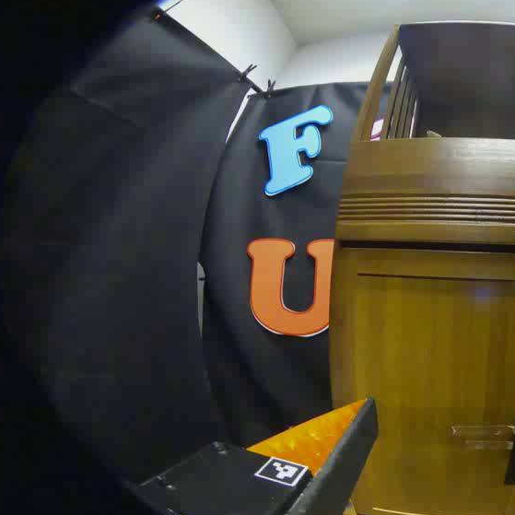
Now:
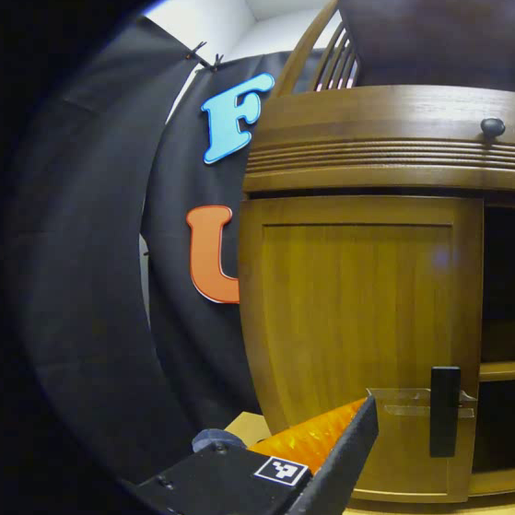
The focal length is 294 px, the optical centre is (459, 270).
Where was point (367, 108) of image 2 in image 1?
[456, 162]
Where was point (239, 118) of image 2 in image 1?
[300, 151]
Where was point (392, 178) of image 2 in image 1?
[487, 235]
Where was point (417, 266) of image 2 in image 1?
[510, 319]
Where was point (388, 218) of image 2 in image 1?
[484, 274]
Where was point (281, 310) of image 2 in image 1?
[373, 356]
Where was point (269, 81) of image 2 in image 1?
[328, 115]
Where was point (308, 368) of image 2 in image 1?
[395, 410]
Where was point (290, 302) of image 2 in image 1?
[384, 349]
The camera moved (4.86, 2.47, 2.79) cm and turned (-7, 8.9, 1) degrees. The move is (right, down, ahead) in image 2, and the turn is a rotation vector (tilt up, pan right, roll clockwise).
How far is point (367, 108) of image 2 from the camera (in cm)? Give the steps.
Match in image 1: (456, 162)
Lens distortion: too large to triangulate
Depth ≈ 27.1 cm
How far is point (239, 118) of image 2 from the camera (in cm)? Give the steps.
Match in image 1: (300, 151)
Lens distortion: too large to triangulate
Depth ≈ 57.8 cm
